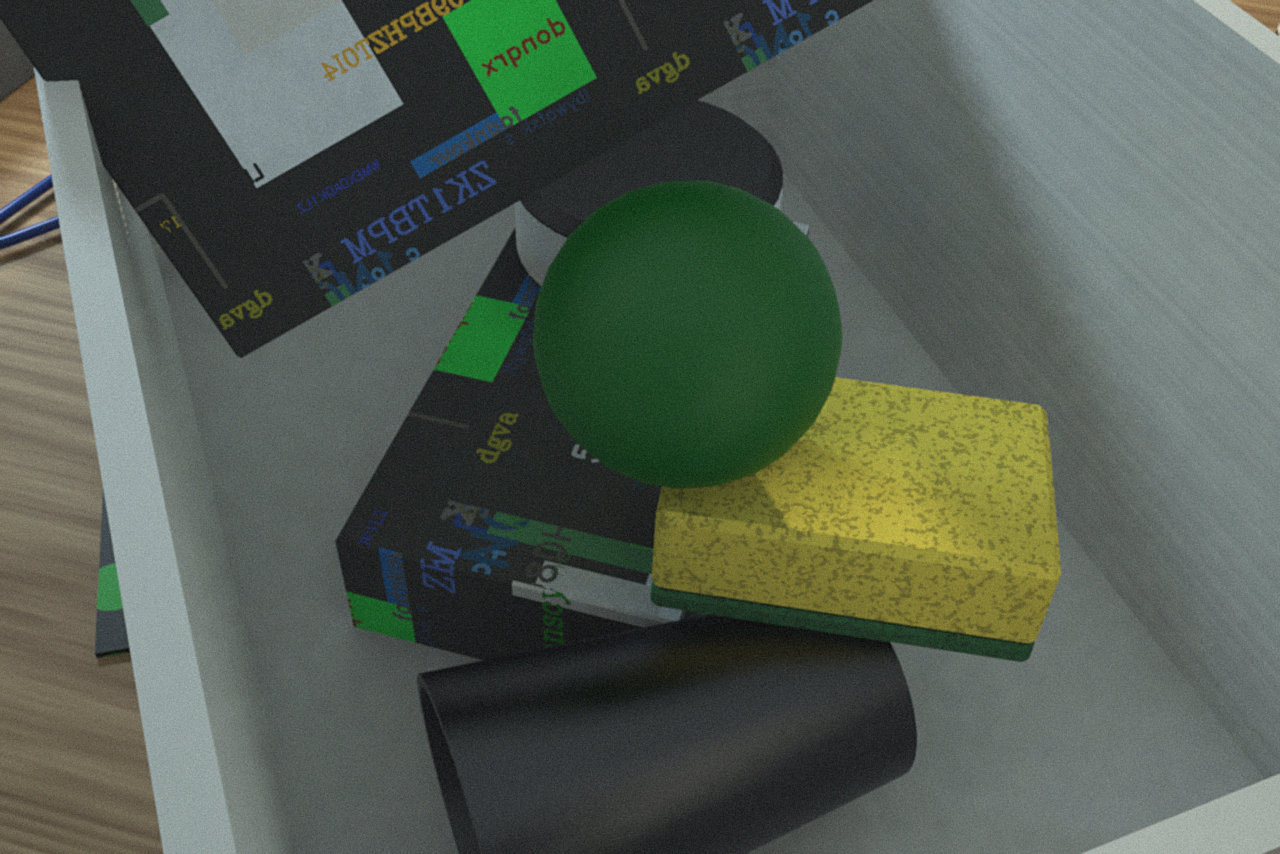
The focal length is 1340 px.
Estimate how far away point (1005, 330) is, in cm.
42.2
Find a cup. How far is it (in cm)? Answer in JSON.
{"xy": [665, 738], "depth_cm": 29.2}
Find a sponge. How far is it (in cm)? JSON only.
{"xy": [880, 526], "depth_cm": 29.9}
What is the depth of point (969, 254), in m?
0.43
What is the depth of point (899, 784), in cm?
35.5
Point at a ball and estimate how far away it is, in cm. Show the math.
Pixel: (687, 334)
Edges: (541, 382), (832, 285)
Apparent size = √((832 - 541)² + (382 - 285)²) = 307 px
True size ≈ 6.4 cm
Depth = focal length × true size / apparent size = 1340 × 6.4 / 307 = 27.9 cm
